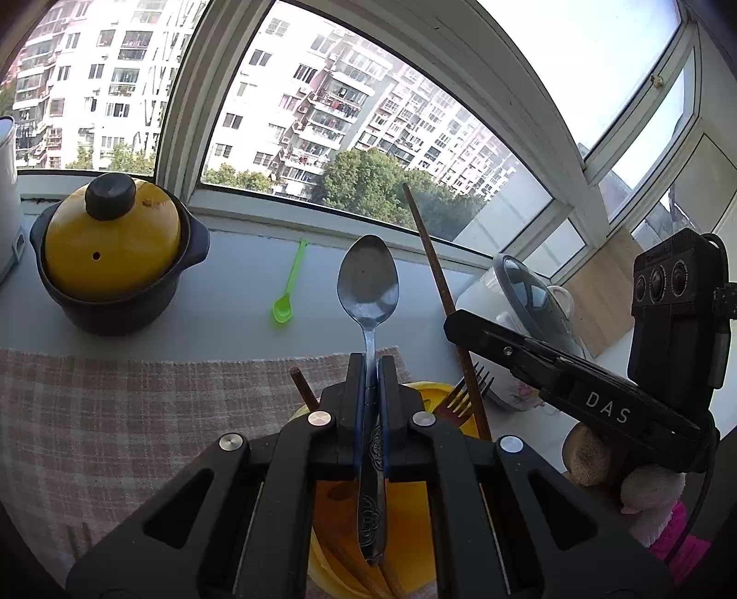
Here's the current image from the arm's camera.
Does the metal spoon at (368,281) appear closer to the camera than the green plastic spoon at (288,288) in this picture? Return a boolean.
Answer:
true
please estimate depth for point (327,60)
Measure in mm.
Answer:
About 266 mm from the camera.
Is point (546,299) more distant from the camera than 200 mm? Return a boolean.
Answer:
true
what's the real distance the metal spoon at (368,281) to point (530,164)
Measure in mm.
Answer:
584 mm
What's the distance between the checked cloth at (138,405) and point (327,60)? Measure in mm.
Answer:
roughly 422 mm
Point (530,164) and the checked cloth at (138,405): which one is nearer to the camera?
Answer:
The checked cloth at (138,405).
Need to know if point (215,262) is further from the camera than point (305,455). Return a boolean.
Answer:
true
